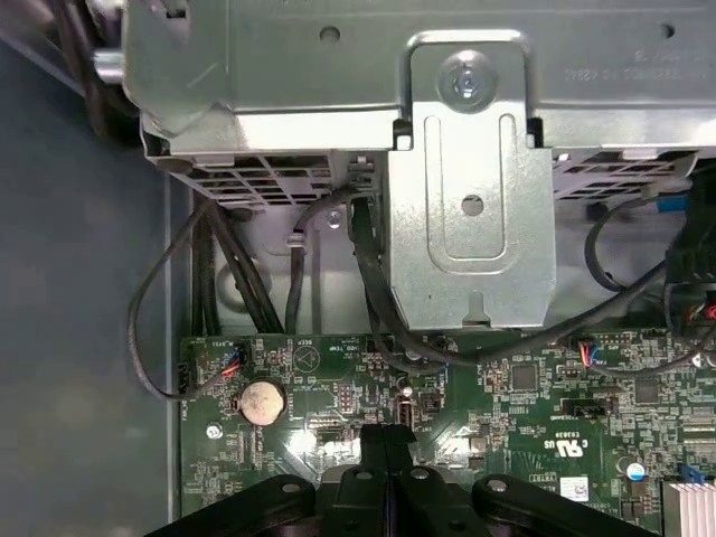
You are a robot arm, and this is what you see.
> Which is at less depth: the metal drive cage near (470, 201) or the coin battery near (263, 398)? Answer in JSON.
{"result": "metal drive cage"}
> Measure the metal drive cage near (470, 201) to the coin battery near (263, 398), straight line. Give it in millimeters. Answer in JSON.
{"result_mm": 131}
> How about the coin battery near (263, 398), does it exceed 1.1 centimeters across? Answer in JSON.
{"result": true}
